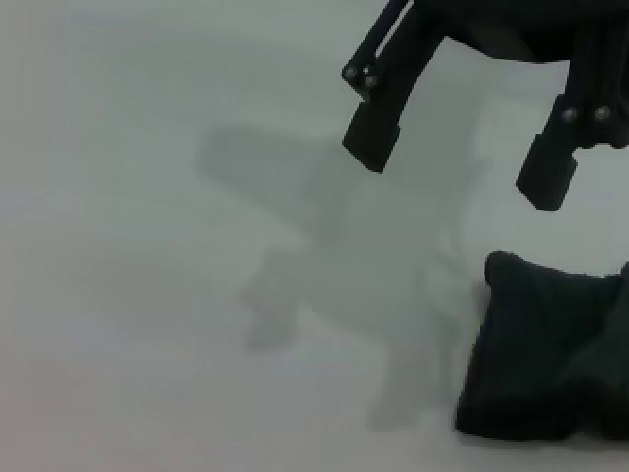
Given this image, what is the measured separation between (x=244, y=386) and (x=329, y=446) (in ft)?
0.14

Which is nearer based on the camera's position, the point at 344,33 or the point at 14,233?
the point at 14,233

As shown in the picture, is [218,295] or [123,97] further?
[123,97]

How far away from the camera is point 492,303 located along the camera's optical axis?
0.47 m

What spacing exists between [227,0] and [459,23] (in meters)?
0.34

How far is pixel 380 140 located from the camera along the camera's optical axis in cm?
42.1

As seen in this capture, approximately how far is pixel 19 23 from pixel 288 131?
189 mm

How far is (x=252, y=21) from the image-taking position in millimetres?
701

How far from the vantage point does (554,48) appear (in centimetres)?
39.3

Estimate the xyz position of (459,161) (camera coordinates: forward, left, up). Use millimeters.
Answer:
(591, -75, 38)

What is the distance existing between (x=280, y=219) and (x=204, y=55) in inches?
6.44

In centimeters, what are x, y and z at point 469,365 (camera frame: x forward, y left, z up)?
(45.1, -6.0, -5.0)

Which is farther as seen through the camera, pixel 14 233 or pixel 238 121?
pixel 238 121

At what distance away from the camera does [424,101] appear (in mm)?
639

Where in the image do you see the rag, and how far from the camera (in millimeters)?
(595, 346), 442 millimeters

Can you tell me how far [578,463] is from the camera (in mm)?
432

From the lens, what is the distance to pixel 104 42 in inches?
26.06

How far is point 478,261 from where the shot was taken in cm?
52.4
